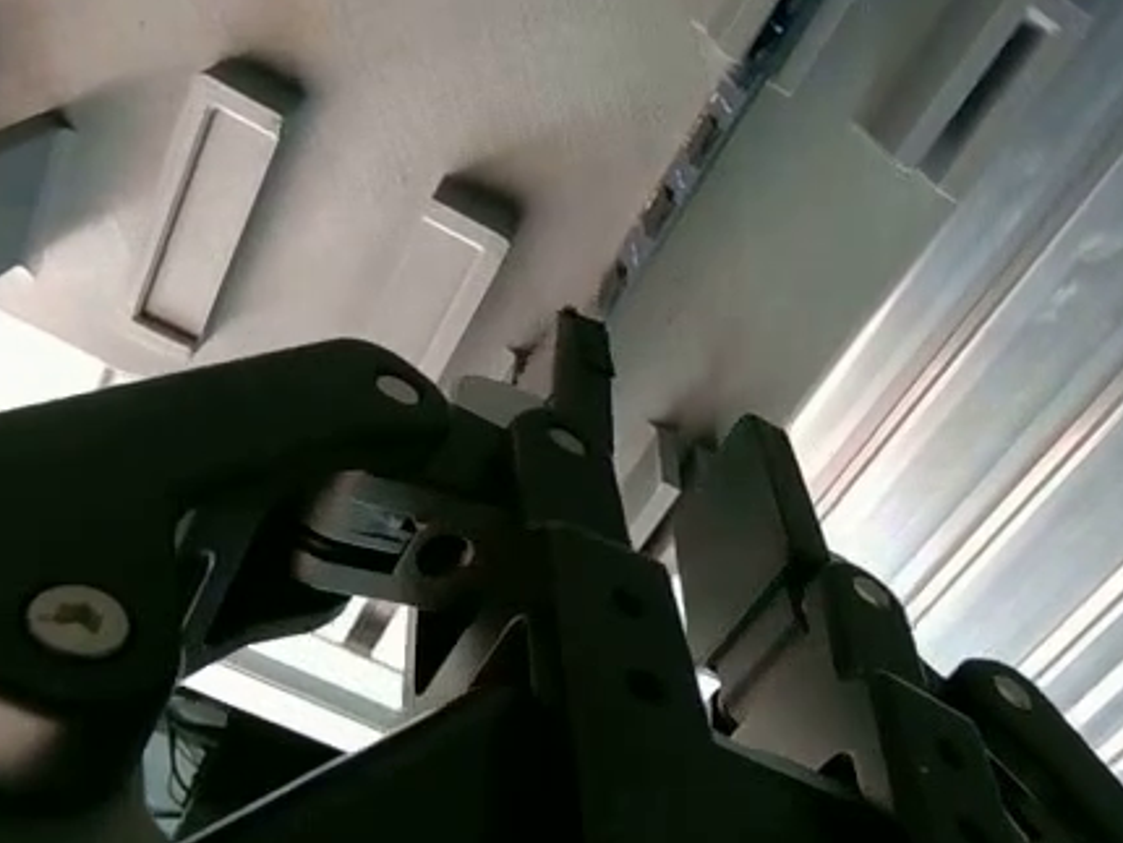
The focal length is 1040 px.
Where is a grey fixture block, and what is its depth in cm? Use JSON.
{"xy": [236, 108], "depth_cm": 18.8}
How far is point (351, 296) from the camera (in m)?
0.217
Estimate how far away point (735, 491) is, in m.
0.149
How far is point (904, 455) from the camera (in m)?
0.239
